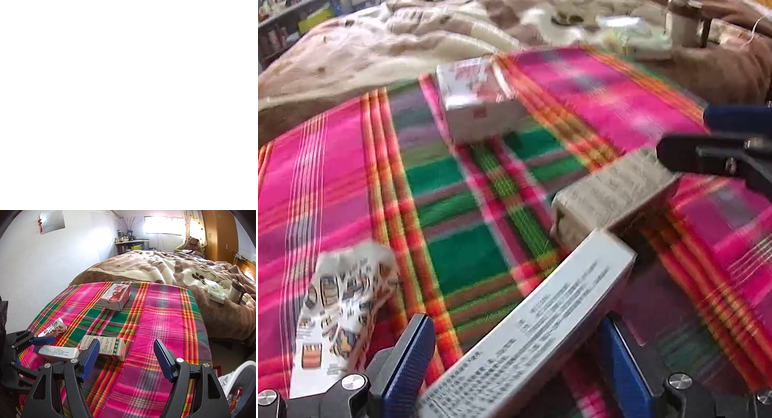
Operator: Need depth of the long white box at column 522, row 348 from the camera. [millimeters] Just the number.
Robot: 96
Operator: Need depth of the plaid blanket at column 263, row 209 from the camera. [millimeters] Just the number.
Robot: 204
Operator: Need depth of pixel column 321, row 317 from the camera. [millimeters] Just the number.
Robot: 117
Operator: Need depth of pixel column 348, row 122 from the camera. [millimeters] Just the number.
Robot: 274
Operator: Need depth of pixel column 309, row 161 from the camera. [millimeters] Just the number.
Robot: 239
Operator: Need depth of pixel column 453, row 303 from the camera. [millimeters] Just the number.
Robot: 147
